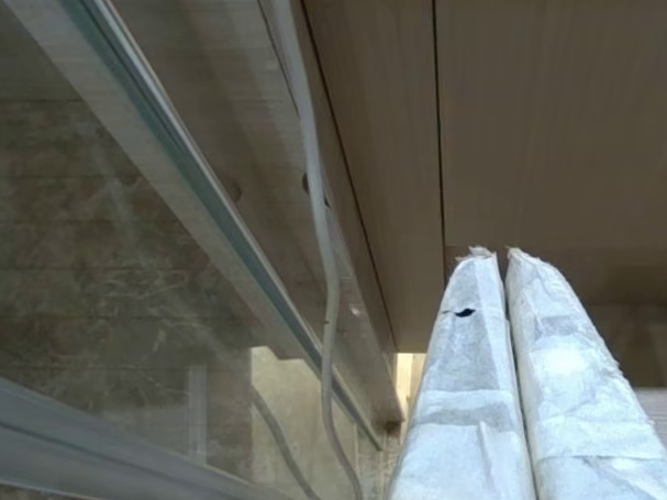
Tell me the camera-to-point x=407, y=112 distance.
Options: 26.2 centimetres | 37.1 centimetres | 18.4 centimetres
37.1 centimetres

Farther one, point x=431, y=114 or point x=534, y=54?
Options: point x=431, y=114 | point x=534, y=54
point x=431, y=114

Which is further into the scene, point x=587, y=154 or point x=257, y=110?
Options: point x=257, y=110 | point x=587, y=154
point x=587, y=154

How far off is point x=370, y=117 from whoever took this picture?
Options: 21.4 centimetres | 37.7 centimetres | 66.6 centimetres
37.7 centimetres

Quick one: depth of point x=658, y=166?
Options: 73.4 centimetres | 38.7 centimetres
38.7 centimetres

